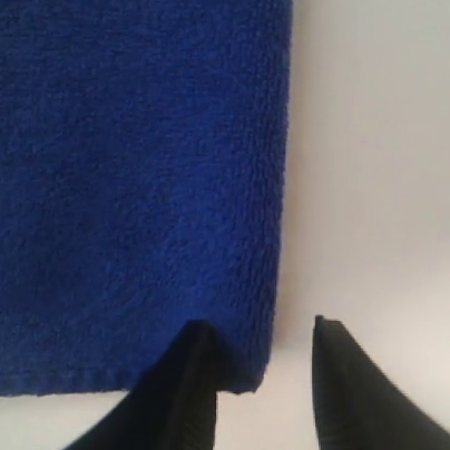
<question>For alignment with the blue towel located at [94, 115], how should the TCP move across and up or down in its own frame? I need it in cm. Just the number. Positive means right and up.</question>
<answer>(-3.6, 5.1)</answer>
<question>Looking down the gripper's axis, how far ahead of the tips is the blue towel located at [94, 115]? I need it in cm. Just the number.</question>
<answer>1.4</answer>
